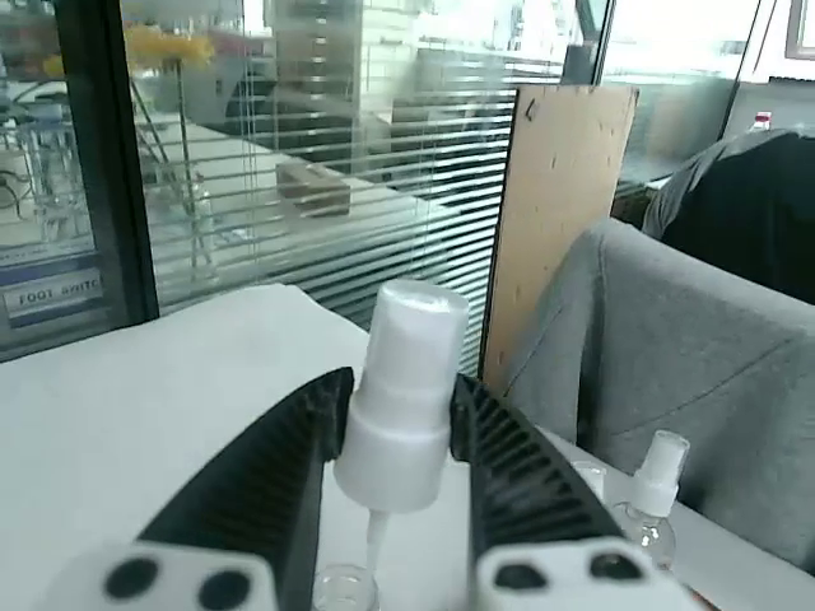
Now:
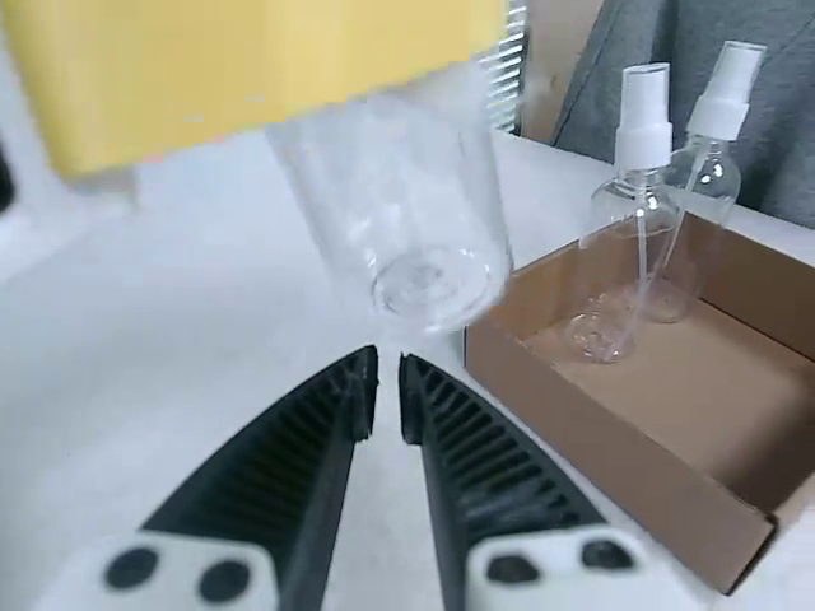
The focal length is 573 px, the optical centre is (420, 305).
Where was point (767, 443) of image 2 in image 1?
out of view
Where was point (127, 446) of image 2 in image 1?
out of view
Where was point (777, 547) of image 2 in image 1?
out of view
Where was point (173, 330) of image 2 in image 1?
hidden
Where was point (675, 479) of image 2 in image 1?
out of view
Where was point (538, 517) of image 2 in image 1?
on the gripper
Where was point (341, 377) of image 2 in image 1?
on the gripper
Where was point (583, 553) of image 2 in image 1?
on the gripper
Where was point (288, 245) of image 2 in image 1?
hidden
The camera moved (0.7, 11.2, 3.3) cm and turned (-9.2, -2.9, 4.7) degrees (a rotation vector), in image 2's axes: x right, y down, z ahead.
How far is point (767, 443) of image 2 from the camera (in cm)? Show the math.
Same point in image 1: out of view, so can't triangulate
Estimated depth ≈ 27.3 cm
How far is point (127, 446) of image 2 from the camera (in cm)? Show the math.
Same point in image 1: out of view, so can't triangulate
Estimated depth ≈ 29.2 cm
